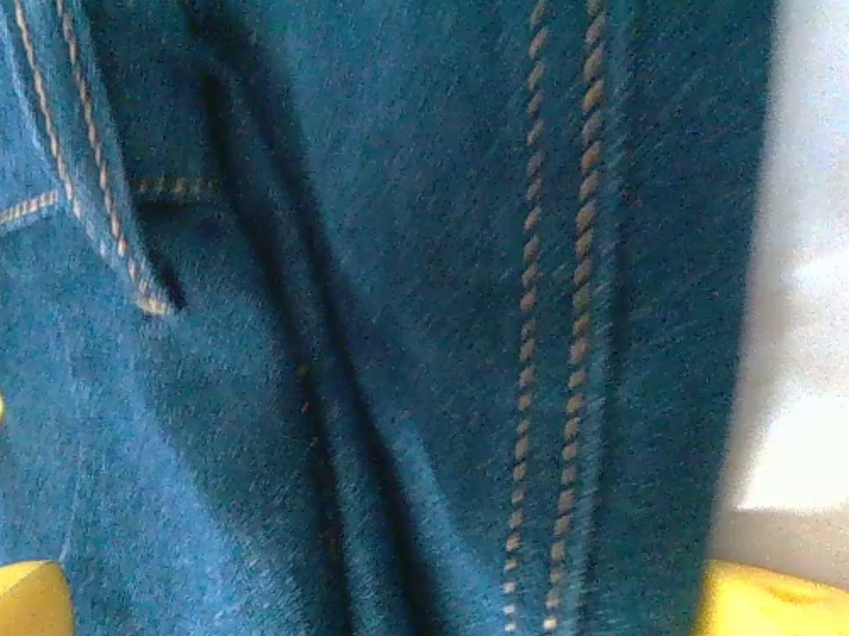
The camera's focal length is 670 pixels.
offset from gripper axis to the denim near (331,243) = Left: 0.7 cm, up: 3.9 cm.
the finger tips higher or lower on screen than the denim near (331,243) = Lower.
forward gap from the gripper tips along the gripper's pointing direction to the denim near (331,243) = 3.9 cm.
